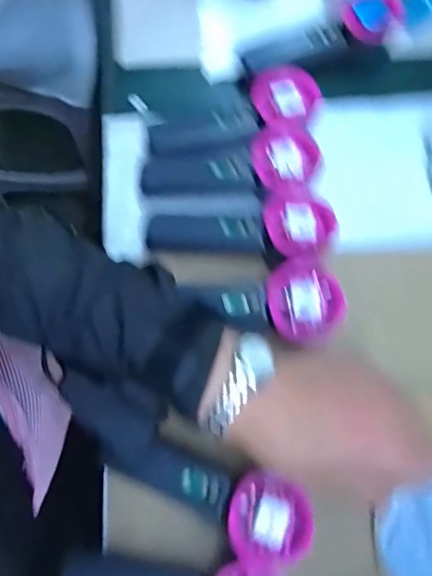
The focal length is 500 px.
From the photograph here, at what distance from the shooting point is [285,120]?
0.422m

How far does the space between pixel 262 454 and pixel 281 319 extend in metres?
0.097

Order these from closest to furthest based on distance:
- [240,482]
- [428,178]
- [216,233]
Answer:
[240,482]
[216,233]
[428,178]

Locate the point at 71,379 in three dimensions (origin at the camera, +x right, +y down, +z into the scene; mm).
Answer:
(-94, 58, 328)

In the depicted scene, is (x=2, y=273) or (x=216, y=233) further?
(x=216, y=233)

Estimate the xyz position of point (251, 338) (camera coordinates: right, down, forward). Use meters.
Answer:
(0.022, 0.031, 0.329)

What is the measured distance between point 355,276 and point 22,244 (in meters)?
0.301

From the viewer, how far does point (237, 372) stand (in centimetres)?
31.1

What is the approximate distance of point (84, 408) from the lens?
32.8 centimetres

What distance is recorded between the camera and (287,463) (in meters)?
0.360

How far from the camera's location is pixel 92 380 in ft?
1.072

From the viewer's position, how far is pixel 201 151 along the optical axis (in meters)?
0.439

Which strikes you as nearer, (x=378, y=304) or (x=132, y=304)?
(x=132, y=304)

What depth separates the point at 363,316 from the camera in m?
0.463

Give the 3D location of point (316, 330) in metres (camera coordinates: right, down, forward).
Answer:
(0.075, 0.031, 0.389)

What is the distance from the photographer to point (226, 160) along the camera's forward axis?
43.4 cm

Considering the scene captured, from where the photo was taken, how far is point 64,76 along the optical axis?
0.698 meters

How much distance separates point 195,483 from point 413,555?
0.171 m

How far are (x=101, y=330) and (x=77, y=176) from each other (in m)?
0.852

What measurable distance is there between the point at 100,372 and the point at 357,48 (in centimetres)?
38.3

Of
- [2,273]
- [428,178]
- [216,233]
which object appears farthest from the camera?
[428,178]

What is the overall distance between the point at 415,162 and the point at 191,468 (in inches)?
13.86

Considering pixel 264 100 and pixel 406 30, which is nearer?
pixel 264 100
